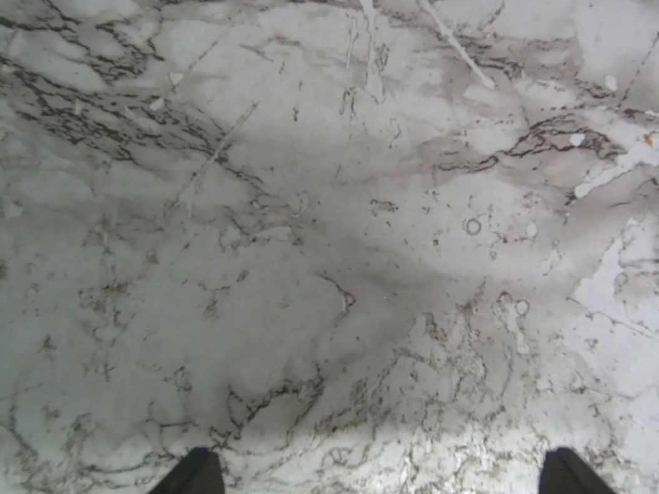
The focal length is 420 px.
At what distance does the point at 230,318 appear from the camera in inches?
5.35

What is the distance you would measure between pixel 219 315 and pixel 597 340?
0.406 ft

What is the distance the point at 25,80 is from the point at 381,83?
0.110 m

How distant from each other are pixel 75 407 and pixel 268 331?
0.198ft

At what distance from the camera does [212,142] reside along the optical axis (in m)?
0.136

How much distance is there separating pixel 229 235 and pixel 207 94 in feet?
0.139

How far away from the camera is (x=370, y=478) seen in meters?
0.135

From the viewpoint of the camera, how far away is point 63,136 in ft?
0.450

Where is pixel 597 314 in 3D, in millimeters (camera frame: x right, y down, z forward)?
(90, 21, 134)

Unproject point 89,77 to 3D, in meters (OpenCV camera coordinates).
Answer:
(-0.073, -0.050, 0.137)

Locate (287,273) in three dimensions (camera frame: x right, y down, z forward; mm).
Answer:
(-12, 8, 136)

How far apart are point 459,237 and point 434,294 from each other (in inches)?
0.77

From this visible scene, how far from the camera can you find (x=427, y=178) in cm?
13.5

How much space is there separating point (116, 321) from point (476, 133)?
0.127 meters

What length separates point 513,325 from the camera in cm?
13.4

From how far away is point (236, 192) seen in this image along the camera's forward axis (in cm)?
13.6

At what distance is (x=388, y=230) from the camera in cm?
13.5

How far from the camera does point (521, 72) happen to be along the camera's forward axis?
13.4 centimetres
